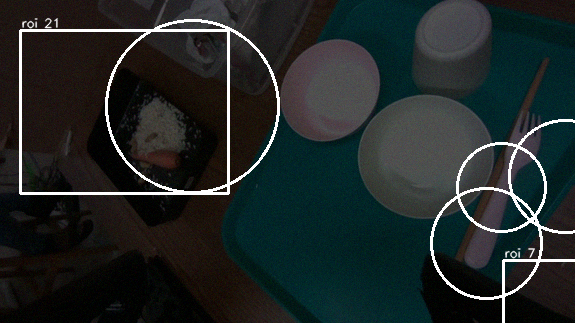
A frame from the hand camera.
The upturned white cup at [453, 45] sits 24.3 centimeters from the camera.
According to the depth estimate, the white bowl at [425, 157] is 31.1 centimeters from the camera.
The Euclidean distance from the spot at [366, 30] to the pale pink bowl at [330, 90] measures 8.7 centimeters.
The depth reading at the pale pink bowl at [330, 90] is 37.1 centimeters.
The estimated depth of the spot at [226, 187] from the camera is 44.7 centimeters.
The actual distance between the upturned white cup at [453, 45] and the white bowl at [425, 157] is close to 11.6 centimeters.
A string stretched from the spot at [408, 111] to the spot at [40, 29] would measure 67.1 centimeters.
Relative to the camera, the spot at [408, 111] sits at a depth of 29.8 centimeters.
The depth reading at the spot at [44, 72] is 58.5 centimeters.
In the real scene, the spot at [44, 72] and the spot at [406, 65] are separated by 68.0 centimeters, point to point.
